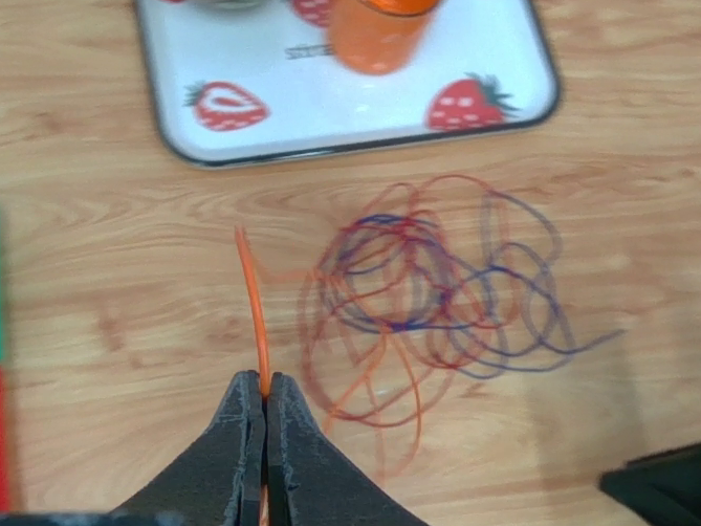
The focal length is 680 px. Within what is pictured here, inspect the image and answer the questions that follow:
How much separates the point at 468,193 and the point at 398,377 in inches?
6.80

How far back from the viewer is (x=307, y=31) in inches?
24.04

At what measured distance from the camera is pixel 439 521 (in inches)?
19.79

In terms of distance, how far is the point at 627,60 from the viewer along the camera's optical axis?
67.9 cm

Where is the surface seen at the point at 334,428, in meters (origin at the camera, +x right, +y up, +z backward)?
(-0.013, -0.124, -0.507)

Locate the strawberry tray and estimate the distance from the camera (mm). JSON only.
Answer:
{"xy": [330, 105], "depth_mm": 591}

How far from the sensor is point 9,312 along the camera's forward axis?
479mm

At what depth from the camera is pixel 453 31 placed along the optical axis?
641 mm

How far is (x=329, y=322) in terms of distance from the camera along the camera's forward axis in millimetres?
533

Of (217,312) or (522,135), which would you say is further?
(522,135)

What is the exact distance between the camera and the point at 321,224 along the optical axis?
0.557 meters

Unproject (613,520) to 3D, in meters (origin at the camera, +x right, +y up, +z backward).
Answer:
(0.199, -0.198, -0.533)

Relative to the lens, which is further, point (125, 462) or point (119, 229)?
point (119, 229)

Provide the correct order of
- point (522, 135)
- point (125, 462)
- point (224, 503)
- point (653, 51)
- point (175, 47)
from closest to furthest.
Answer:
point (224, 503), point (125, 462), point (175, 47), point (522, 135), point (653, 51)

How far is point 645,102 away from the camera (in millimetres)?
668

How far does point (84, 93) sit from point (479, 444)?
424 mm

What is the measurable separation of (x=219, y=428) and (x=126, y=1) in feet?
1.866

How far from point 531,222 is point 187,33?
33.6 cm
